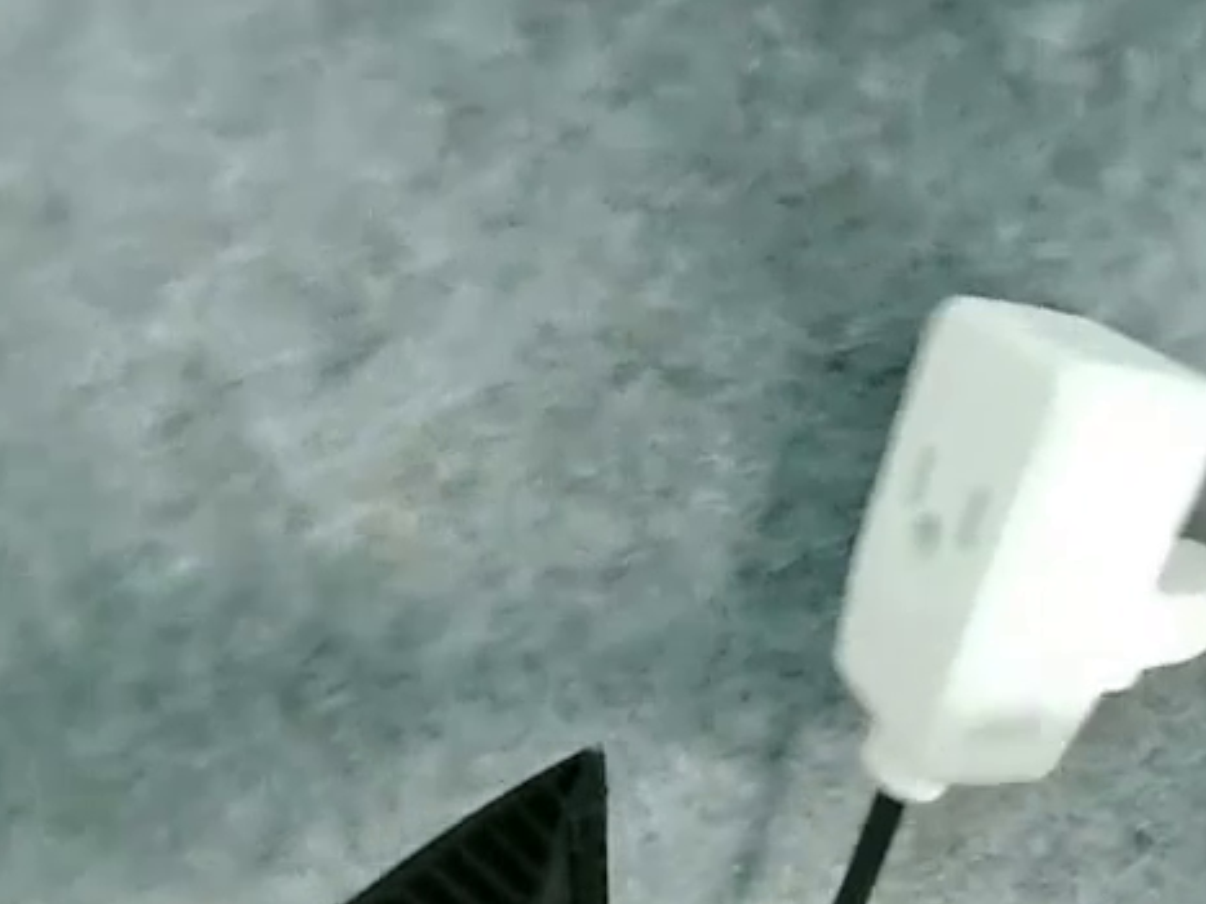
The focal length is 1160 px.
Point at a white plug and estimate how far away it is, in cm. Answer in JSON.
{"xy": [1021, 579], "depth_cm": 12.1}
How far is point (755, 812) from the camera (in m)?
0.17
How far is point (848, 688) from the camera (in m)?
0.16
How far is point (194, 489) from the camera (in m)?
0.14
